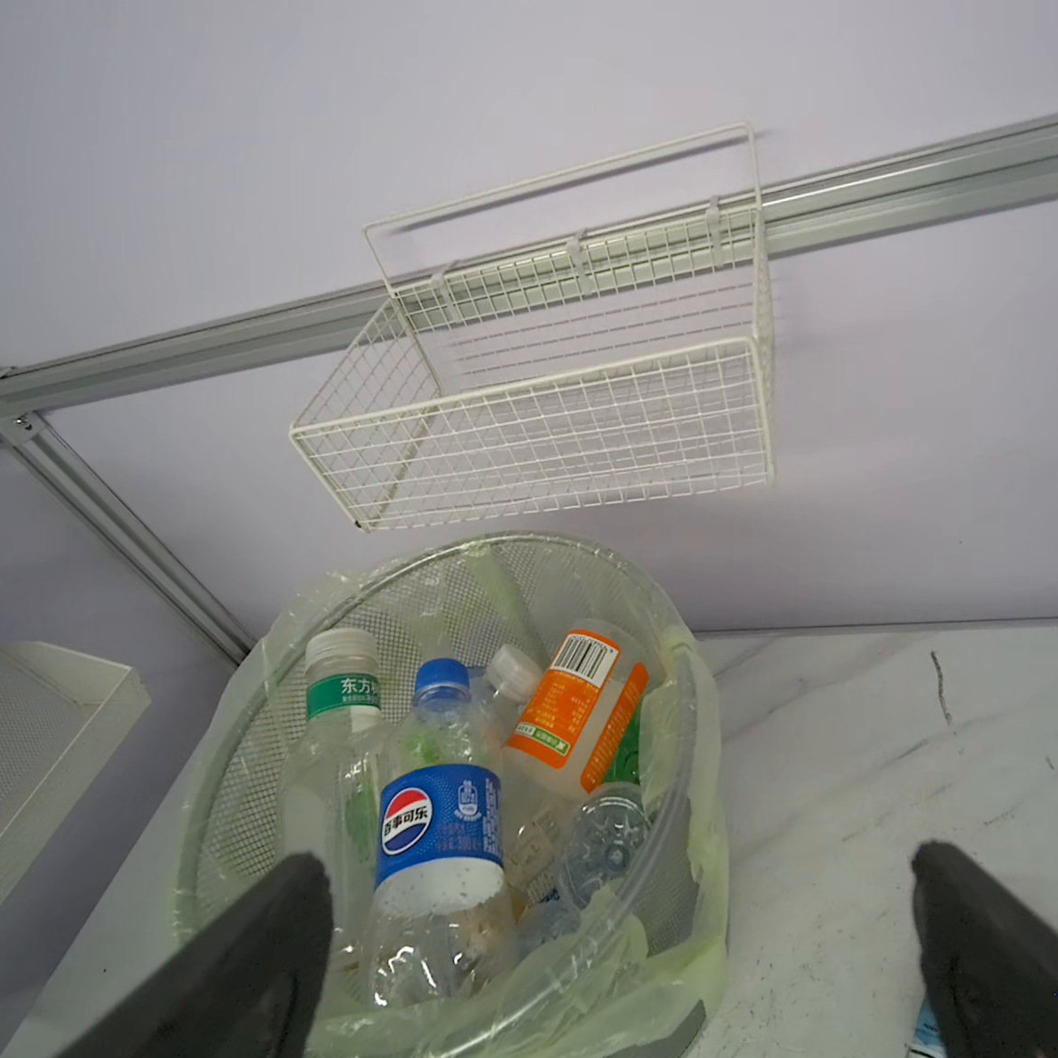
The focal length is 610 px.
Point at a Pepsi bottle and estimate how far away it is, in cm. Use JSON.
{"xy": [437, 918], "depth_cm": 25.0}
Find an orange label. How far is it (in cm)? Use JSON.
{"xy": [553, 721], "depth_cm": 34.0}
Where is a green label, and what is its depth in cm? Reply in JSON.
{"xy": [341, 691], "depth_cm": 34.8}
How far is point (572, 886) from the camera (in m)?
0.300
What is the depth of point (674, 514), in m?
0.579
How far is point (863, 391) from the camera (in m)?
0.465
